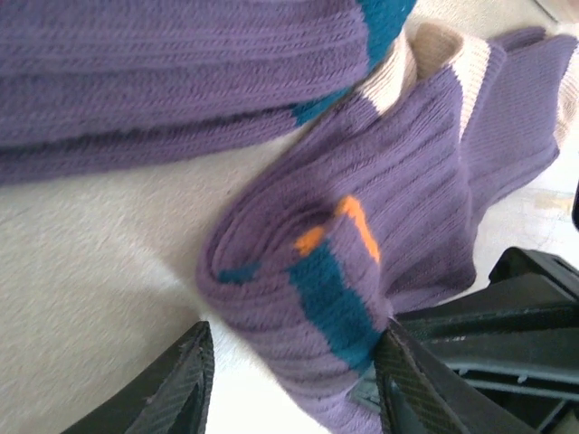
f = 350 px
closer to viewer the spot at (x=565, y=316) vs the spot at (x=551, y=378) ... the spot at (x=551, y=378)
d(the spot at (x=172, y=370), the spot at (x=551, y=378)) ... 10 centimeters
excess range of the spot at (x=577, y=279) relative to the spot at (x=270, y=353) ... 5 centimeters
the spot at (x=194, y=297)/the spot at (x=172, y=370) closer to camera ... the spot at (x=172, y=370)
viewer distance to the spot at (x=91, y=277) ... 8 centimeters
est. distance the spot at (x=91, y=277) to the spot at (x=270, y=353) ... 5 centimeters
